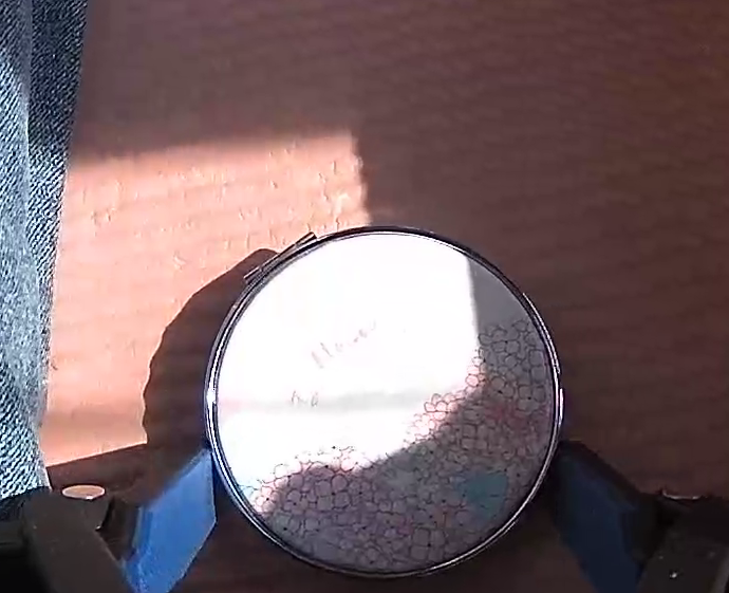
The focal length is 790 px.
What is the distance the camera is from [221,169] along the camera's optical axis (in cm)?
17.9

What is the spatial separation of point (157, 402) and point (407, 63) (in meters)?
0.10

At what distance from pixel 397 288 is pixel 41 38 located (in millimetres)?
103

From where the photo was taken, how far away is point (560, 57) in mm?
181

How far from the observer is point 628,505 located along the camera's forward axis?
110mm

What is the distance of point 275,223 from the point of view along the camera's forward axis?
0.17 metres

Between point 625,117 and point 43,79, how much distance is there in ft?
0.45

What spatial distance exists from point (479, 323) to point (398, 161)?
4.7 centimetres

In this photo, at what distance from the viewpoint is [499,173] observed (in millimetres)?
175

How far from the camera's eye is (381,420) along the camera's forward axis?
0.15 metres

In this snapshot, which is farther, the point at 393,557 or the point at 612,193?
the point at 612,193

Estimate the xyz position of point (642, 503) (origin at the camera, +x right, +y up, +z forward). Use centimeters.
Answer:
(4.0, -3.1, 10.8)

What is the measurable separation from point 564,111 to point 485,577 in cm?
10.7

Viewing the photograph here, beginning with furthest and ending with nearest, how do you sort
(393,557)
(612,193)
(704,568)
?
(612,193) → (393,557) → (704,568)

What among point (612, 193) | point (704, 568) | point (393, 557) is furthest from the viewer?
point (612, 193)

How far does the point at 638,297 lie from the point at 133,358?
11.3 centimetres

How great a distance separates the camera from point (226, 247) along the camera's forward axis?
6.88 inches

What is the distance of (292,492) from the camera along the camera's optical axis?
145 millimetres

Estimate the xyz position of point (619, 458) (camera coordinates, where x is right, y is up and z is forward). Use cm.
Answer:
(5.4, -3.5, 16.0)

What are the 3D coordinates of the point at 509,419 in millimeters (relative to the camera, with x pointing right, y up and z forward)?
(27, -23, 147)

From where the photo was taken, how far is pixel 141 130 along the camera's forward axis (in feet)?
0.60

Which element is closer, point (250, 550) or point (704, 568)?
point (704, 568)
